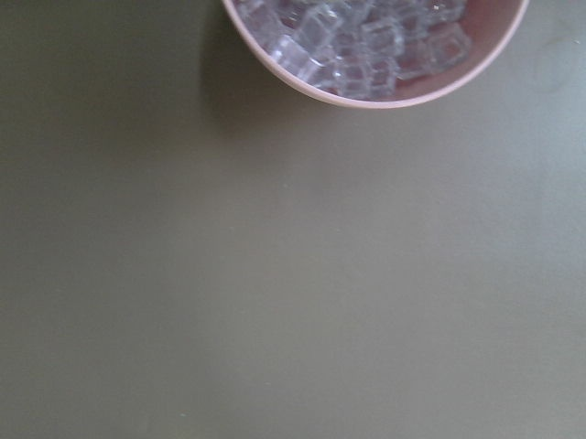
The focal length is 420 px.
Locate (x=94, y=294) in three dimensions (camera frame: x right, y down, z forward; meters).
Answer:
(-0.168, 0.064, 0.357)

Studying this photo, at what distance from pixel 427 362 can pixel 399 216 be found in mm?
142

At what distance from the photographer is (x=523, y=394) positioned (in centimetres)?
41.6

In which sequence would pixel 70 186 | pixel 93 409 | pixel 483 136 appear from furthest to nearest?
pixel 483 136, pixel 93 409, pixel 70 186

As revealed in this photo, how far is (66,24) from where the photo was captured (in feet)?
1.09

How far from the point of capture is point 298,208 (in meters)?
0.38

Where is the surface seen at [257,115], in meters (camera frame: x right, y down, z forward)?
(-0.031, -0.088, 0.362)

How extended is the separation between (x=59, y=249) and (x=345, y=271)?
0.24 m

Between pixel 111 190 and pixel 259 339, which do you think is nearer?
pixel 111 190

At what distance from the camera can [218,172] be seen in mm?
361

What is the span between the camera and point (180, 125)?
35.2 centimetres

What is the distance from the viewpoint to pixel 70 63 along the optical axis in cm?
33.5

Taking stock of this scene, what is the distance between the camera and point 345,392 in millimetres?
392

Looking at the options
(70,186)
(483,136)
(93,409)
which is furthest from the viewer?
(483,136)

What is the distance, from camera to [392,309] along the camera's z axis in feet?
1.29

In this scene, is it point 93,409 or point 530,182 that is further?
point 530,182

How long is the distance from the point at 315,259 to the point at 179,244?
11.9 centimetres

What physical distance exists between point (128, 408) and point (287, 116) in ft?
0.95

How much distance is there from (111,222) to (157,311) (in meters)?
0.09

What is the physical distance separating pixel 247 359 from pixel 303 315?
64 millimetres

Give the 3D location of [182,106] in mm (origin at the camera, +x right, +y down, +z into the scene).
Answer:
(-92, -92, 350)

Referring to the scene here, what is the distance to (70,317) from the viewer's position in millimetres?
356
